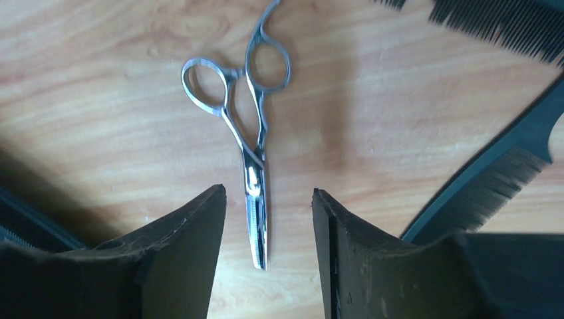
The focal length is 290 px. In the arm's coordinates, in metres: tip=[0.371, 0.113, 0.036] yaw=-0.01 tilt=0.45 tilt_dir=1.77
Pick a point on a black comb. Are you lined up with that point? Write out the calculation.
Black comb: pixel (485, 185)
Going straight down, the gripper lands at: (273, 171)
Offset right in the image ≈ 0.118 m
Offset up in the image ≈ -0.002 m
Image right, in the arm's axes = (cos(yaw), sin(yaw)) = (cos(-0.01), sin(-0.01)) = (1.000, -0.010)
Image up, in the arm's axes = (-sin(yaw), cos(yaw)) = (0.010, 1.000)
Move = offset right · image right + offset up · image up = 0.118 · (1.000, -0.010) + (-0.002) · (0.010, 1.000) = (0.118, -0.003) m
Target = tip + move = (0.371, 0.113) + (0.118, -0.003) = (0.489, 0.110) m
Distance to move = √(0.118² + (-0.003)²) = 0.118 m
Lined up (within 0.02 m)? 0.118 ≥ 0.02, so no
